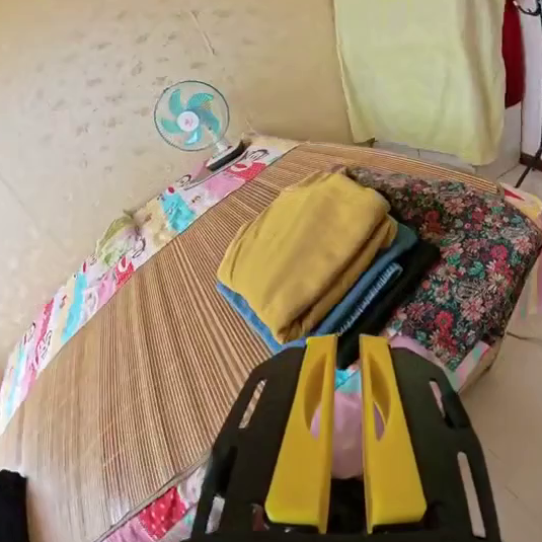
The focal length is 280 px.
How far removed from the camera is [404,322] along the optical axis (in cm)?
40.0

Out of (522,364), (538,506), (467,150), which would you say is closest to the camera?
(538,506)

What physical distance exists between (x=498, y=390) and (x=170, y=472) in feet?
3.758

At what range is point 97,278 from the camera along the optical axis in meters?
1.449

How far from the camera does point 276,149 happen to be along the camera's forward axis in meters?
1.343

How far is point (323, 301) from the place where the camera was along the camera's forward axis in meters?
0.412

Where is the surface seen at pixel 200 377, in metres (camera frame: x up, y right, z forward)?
(-0.208, -0.152, 0.553)

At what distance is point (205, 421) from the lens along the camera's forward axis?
46.9 centimetres

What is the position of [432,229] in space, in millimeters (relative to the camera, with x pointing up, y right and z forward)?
(90, 289, 472)

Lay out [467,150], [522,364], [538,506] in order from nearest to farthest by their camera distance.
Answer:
[538,506] → [522,364] → [467,150]

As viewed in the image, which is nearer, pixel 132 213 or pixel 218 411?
pixel 218 411

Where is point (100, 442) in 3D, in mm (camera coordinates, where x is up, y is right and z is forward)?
(-394, -468, 591)

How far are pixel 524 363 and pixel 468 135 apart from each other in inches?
53.07

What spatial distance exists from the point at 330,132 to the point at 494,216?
1.913 meters

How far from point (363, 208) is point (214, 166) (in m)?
1.412

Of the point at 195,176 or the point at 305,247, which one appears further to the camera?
the point at 195,176

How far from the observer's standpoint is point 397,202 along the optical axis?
0.541 metres

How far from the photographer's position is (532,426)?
0.625 metres

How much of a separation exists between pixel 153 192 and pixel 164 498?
1837 mm

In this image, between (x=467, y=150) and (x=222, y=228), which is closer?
(x=222, y=228)

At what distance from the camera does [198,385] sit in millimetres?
540

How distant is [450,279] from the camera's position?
1.304 ft

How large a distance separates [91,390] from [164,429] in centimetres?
43.1
